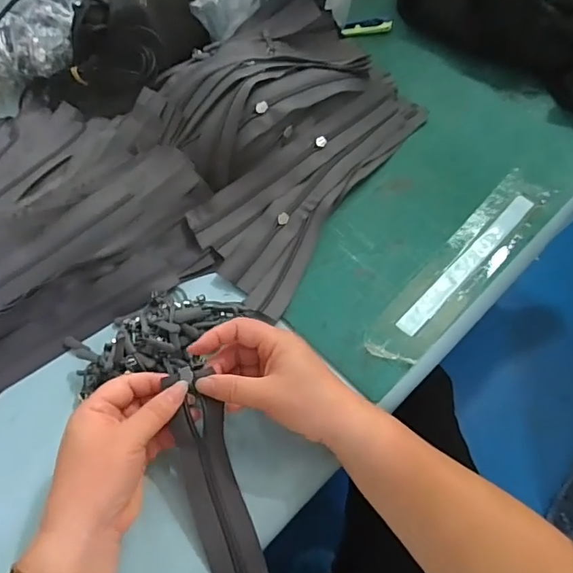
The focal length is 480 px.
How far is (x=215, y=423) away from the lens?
14.82 inches

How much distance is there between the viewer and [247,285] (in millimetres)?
467

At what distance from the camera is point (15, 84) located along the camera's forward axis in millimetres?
577

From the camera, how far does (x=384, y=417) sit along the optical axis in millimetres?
351

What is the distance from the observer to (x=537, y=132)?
56.2cm

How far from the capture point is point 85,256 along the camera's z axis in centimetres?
43.8

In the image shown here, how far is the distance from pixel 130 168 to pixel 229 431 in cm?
27.8

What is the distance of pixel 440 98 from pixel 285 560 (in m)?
1.016

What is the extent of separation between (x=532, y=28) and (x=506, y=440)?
2.844 ft

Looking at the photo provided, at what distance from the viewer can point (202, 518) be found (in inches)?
14.22

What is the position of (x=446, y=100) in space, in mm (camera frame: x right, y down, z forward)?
(197, -227, 583)

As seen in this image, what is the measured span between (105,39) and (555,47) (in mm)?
526

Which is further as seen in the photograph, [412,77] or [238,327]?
[412,77]

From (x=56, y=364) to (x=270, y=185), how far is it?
0.267 m

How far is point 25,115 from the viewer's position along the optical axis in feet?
1.812

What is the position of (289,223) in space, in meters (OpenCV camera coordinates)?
(0.003, -0.064, 0.491)

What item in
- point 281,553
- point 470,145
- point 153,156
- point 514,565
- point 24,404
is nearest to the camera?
point 514,565

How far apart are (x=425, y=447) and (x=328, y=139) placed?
0.332 meters

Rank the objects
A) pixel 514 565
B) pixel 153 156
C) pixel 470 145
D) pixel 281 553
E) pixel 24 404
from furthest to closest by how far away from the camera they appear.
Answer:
1. pixel 281 553
2. pixel 470 145
3. pixel 153 156
4. pixel 24 404
5. pixel 514 565

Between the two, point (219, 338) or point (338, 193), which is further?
point (338, 193)

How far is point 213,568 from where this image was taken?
1.162 feet

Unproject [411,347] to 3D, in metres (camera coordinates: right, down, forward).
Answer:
(0.114, 0.056, 0.432)

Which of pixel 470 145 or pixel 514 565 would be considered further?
pixel 470 145
